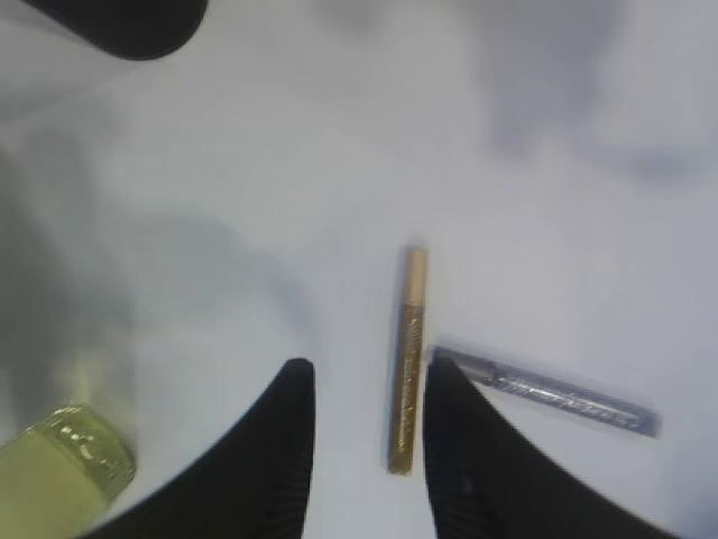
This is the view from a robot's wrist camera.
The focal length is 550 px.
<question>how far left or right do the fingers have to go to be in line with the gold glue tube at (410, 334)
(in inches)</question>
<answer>1.0 inches to the right.</answer>
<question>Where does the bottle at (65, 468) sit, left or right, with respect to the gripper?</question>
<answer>Left.</answer>
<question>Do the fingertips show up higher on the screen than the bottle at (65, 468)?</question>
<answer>Yes.</answer>
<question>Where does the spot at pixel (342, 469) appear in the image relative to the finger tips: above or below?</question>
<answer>Below.</answer>
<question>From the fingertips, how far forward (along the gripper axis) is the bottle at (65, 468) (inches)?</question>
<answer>4.4 inches.</answer>
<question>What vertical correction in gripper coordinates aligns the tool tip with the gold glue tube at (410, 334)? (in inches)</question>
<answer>3.1 inches down.</answer>
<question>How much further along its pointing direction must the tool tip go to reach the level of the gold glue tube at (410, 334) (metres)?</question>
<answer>0.165 metres.</answer>
